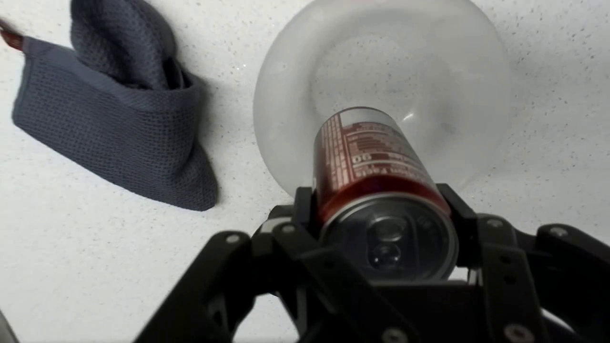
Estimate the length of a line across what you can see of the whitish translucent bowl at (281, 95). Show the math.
Physical size ≈ 20.4 cm
Edges: (253, 100), (514, 91)
Apparent size = √((514 − 253)² + (100 − 91)²) = 261 px
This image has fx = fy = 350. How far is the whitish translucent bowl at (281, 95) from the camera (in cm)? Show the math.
Distance = focal length × physical size / apparent size = 350 × 20.4 / 261 = 27.4 cm
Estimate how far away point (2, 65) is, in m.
0.334
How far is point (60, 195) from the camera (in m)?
0.409
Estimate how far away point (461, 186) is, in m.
0.334
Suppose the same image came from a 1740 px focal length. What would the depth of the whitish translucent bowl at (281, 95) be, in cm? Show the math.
Distance = focal length × physical size / apparent size = 1740 × 20.4 / 261 = 136.0 cm
